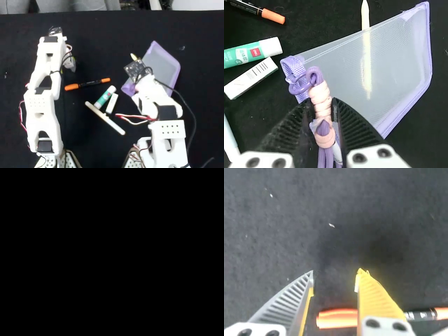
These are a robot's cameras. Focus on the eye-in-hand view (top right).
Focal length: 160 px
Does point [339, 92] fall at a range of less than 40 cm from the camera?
Yep.
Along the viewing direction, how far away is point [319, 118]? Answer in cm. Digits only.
11.4
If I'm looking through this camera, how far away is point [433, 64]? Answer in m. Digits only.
0.266
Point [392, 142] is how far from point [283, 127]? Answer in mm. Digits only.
192
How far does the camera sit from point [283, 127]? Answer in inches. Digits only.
3.5
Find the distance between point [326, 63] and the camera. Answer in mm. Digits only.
199
